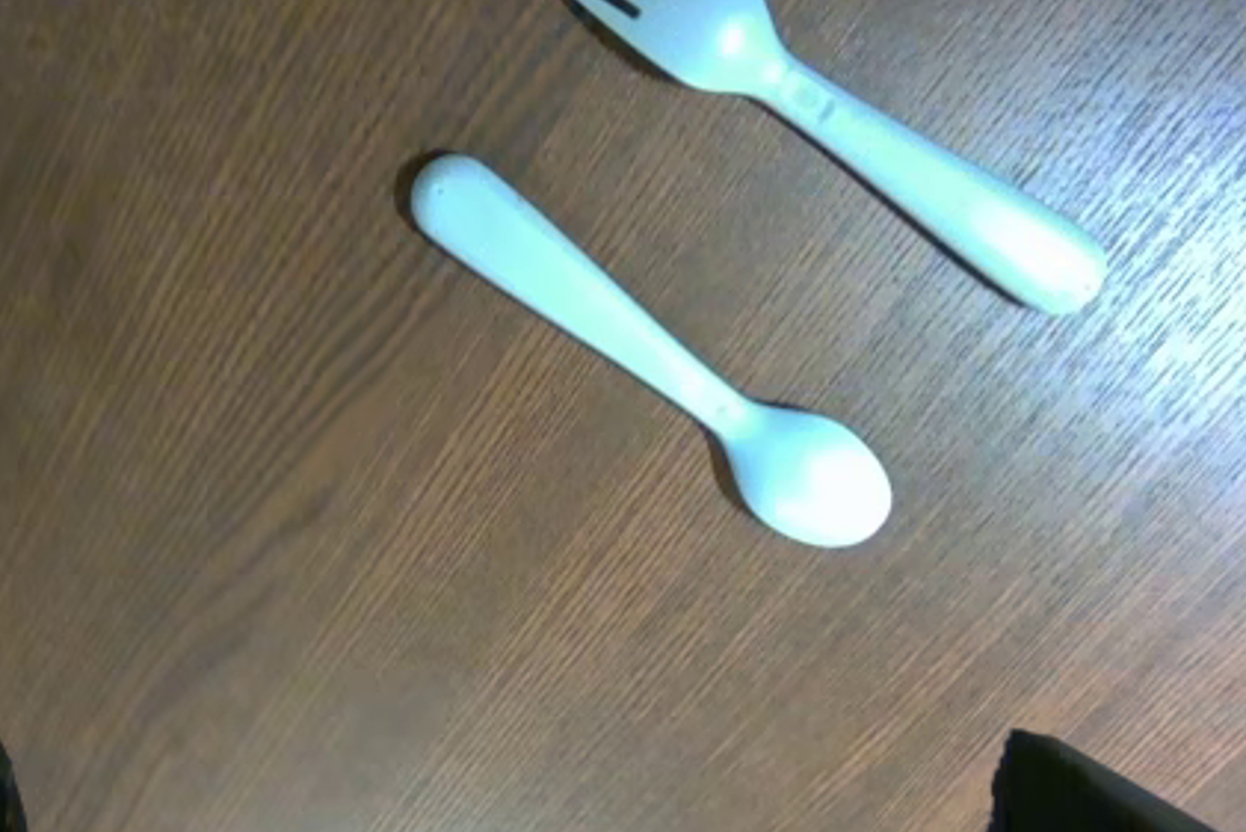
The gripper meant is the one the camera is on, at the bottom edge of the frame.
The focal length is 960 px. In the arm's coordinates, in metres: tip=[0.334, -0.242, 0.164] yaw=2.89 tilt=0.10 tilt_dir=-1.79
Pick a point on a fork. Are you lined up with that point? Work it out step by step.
Fork: at (685, 10)
Where the gripper would land: (488, 360)
Gap right in the picture ≈ 0.044 m
Gap up in the picture ≈ 0.086 m
Picture right, in the arm's axes = (cos(yaw), sin(yaw)) = (cos(2.89), sin(2.89)) = (-0.969, 0.249)
Picture up, in the arm's axes = (-sin(yaw), cos(yaw)) = (-0.249, -0.969)
Move = gap right × picture right + gap up × picture up = 0.044 × (-0.969, 0.249) + 0.086 × (-0.249, -0.969) = (-0.064, -0.072) m
Goal = tip + move = (0.334, -0.242) + (-0.064, -0.072) = (0.270, -0.314) m
Distance to move = √((-0.064)² + (-0.072)²) = 0.096 m
Lined up (within 0.02 m)? 0.096 ≥ 0.02, so no
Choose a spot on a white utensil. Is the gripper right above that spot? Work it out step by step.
White utensil: at (809, 475)
Where the gripper would land: (488, 360)
Gap right in the picture ≈ 0.086 m
Gap up in the picture ≈ -0.029 m
Picture right, in the arm's axes = (cos(yaw), sin(yaw)) = (cos(2.89), sin(2.89)) = (-0.969, 0.249)
Picture up, in the arm's axes = (-sin(yaw), cos(yaw)) = (-0.249, -0.969)
Move = gap right × picture right + gap up × picture up = 0.086 × (-0.969, 0.249) + (-0.029) × (-0.249, -0.969) = (-0.076, 0.050) m
Goal = tip + move = (0.334, -0.242) + (-0.076, 0.050) = (0.258, -0.192) m
Distance to move = √((-0.076)² + 0.050²) = 0.091 m
Lined up (within 0.02 m)? 0.091 ≥ 0.02, so no
